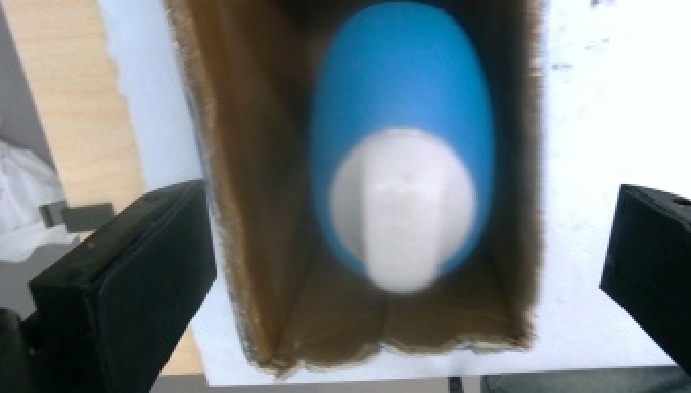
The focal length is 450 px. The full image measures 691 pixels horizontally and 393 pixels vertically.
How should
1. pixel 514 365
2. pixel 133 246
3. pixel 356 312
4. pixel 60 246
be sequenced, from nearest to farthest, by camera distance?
1. pixel 133 246
2. pixel 356 312
3. pixel 514 365
4. pixel 60 246

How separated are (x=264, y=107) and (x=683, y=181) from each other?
0.871 ft

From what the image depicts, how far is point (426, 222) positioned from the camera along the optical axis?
91mm

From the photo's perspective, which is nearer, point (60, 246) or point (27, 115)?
point (27, 115)

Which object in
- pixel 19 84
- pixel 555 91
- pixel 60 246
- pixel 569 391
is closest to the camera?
pixel 555 91

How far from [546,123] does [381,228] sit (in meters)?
0.221

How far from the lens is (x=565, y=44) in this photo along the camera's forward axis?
0.841ft

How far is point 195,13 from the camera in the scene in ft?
0.419

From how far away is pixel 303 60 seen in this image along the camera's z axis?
25.3 cm

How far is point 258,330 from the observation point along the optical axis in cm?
15.7

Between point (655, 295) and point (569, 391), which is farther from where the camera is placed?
point (569, 391)

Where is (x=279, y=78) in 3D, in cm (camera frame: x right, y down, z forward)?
(-3.0, -5.4, 20.4)

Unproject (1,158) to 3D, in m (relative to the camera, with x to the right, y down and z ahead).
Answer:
(-0.814, -0.090, 1.076)

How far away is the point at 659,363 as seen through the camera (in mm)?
313

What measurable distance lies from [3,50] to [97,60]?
974 millimetres

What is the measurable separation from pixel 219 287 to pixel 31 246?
1.056 meters

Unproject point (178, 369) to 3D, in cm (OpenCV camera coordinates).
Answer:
(-14.1, 14.6, 38.4)

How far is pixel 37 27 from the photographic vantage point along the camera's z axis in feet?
1.025

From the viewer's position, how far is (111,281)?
6.6 centimetres

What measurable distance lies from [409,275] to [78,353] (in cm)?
6.0

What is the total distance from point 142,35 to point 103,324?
0.282 m

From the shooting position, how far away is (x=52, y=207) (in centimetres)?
38.9

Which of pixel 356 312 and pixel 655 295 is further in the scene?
pixel 356 312
